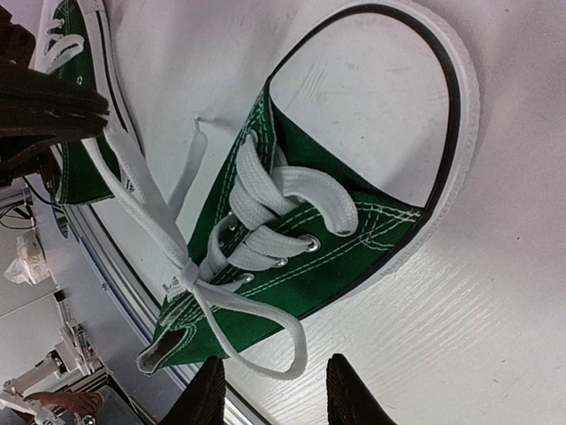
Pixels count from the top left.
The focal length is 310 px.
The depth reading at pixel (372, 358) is 16 cm.
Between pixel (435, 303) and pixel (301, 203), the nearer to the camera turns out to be pixel (301, 203).
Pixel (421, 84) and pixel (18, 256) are 99 cm apart.
